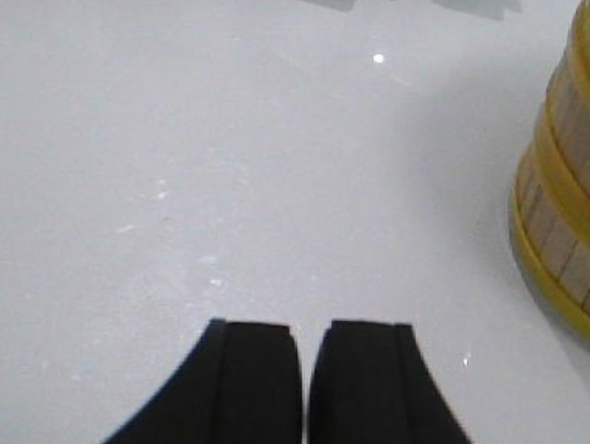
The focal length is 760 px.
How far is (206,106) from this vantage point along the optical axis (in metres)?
0.506

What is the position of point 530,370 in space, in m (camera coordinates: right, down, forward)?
(0.118, 0.074, 0.385)

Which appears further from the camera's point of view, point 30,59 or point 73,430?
point 30,59

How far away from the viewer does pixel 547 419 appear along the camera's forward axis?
0.368 meters

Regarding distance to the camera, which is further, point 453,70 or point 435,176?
point 453,70

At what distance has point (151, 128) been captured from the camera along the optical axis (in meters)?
0.489

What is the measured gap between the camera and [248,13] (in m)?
0.581

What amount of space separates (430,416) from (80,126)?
43.2cm

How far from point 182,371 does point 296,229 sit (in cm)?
34.2

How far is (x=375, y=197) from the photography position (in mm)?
459

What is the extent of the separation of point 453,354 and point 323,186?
0.132 meters

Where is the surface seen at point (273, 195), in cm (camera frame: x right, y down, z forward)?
(-1.3, -1.6, 45.6)

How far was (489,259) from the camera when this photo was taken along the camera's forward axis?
43.1cm

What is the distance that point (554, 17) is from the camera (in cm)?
59.6

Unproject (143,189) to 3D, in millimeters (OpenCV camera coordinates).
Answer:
(-89, -19, 454)

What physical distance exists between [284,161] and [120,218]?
0.106 m

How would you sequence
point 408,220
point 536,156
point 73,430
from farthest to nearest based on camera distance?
point 408,220 → point 536,156 → point 73,430

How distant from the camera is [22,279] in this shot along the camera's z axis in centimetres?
40.6

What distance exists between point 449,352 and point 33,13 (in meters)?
0.391

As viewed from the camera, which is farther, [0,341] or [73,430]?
[0,341]

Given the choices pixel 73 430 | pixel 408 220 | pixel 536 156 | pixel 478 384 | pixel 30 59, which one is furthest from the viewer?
pixel 30 59

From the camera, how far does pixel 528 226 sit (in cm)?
41.9

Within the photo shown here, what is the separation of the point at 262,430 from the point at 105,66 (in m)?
0.478
